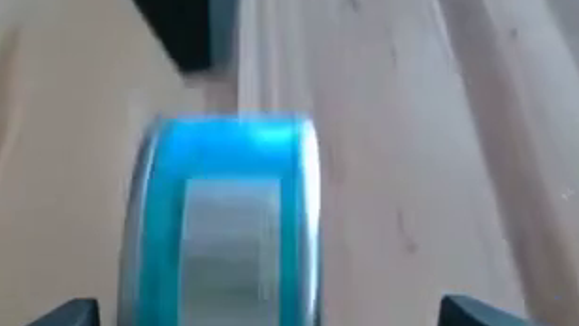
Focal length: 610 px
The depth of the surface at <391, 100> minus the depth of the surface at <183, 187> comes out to 141 mm.
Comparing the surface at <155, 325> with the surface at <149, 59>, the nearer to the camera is the surface at <155, 325>.
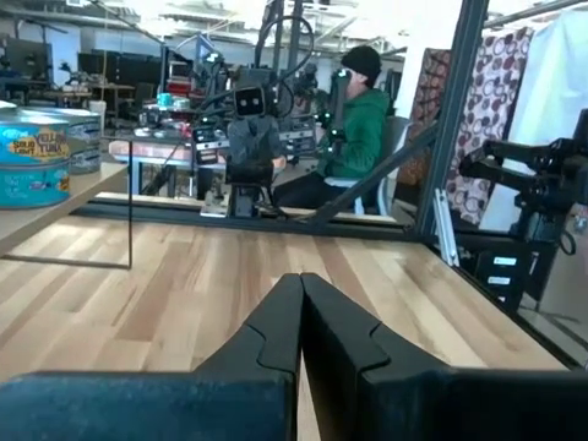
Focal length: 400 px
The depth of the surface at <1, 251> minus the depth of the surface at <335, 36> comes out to -3652 mm.
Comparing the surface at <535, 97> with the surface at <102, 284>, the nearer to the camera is the surface at <102, 284>.
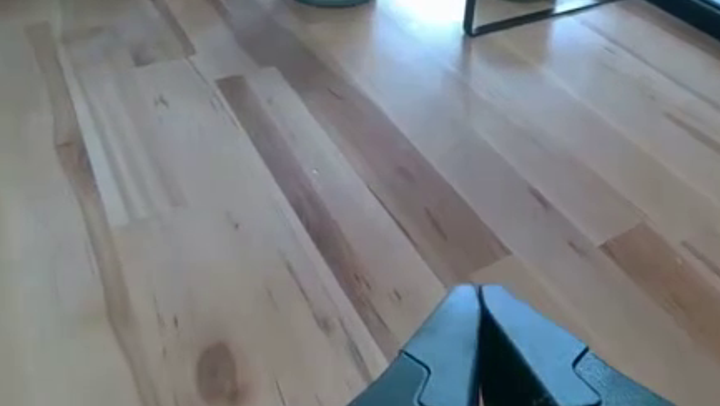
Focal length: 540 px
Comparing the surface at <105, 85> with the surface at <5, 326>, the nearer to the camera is the surface at <5, 326>.
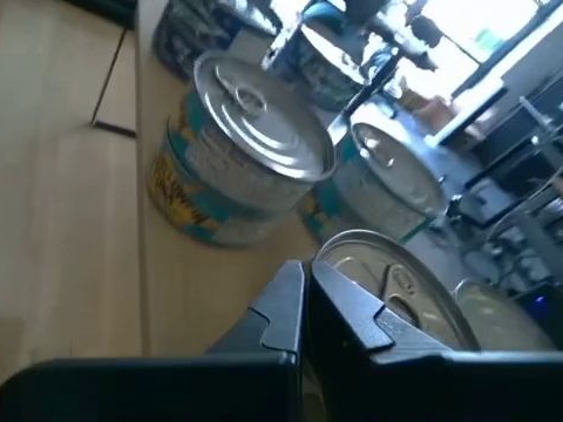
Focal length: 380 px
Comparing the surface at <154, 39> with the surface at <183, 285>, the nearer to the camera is the surface at <183, 285>.
